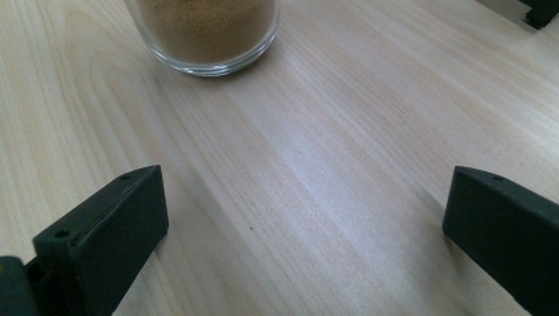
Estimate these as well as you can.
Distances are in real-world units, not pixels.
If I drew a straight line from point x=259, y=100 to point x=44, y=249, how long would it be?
12.5 centimeters
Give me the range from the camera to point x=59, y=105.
16.4 centimeters
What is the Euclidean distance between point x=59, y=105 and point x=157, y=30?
7.6 centimeters
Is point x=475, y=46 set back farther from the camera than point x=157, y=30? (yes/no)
yes
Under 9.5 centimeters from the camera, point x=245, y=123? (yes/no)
no
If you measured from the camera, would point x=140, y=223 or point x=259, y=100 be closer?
point x=140, y=223
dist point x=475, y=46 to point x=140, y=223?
21.4 centimeters
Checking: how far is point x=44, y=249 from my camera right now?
5.6 centimeters
